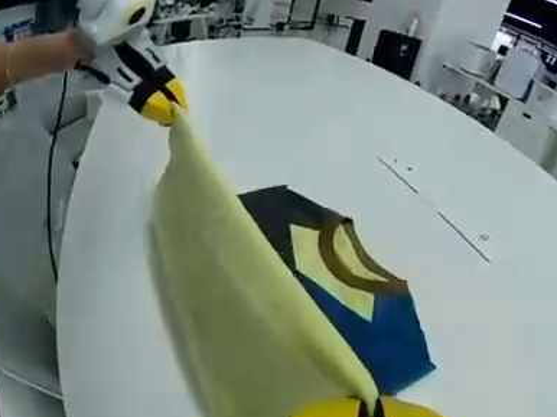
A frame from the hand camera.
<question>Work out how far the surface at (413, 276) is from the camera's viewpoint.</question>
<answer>approx. 0.342 m</answer>
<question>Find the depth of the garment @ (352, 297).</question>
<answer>approx. 0.309 m</answer>
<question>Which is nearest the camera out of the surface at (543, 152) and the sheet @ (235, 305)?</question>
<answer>the sheet @ (235, 305)</answer>
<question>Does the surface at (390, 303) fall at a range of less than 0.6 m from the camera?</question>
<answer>yes</answer>
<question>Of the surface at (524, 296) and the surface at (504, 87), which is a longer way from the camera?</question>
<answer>the surface at (504, 87)</answer>
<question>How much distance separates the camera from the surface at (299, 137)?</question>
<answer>approx. 0.605 m</answer>
